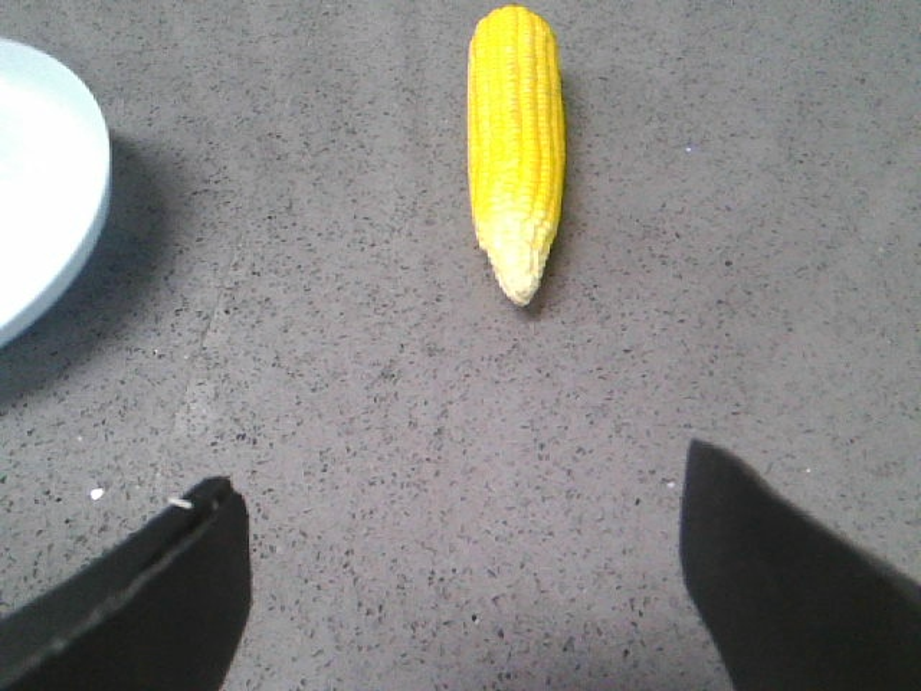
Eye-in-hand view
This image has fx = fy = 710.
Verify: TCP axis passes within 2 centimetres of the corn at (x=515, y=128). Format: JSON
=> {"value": false}
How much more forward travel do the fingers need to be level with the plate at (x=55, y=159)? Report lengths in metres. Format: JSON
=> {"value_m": 0.276}
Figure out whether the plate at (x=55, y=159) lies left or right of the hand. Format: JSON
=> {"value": "left"}
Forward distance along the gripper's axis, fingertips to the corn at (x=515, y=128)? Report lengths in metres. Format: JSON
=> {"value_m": 0.241}
